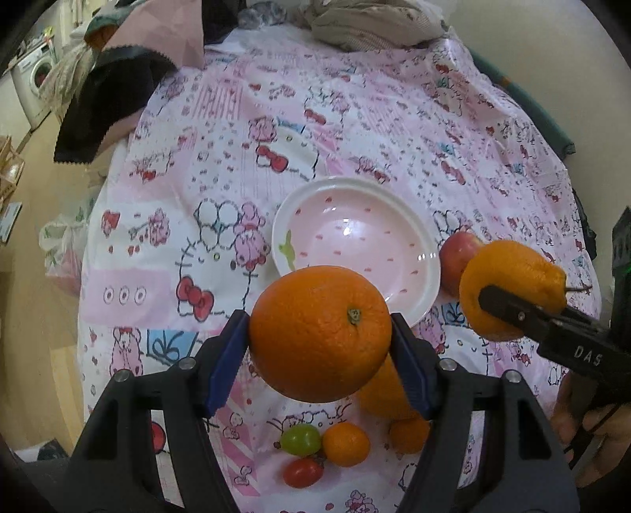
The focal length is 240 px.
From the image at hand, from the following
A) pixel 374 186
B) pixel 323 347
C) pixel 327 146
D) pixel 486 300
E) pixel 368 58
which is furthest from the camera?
pixel 368 58

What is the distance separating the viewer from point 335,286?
0.311 feet

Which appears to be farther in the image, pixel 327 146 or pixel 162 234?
pixel 327 146

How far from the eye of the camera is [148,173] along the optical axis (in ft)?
0.83

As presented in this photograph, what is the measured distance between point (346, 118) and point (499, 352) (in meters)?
0.47

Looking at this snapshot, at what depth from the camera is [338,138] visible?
36.8cm

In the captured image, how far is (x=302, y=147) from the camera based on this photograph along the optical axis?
13.02 inches

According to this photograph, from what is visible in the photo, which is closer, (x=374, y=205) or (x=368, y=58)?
(x=374, y=205)

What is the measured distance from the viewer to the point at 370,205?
1.022ft

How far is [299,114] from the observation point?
0.38 meters

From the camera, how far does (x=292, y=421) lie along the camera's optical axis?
17.7cm

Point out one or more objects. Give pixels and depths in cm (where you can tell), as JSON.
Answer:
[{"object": "pink cartoon-print cloth", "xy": [355, 130], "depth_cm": 39.6}, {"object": "red tomato", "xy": [302, 472]}, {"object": "pink plate", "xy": [355, 233], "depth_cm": 29.3}]

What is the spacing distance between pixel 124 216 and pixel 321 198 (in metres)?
0.24

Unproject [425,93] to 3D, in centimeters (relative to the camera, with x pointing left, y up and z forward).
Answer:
(-33.6, 49.5, 58.1)

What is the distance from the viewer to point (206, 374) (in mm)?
66

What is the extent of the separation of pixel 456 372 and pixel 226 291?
0.673ft

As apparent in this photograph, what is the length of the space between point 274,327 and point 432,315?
238mm

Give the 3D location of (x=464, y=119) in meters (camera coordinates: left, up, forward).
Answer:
(-0.442, 0.400, 0.549)
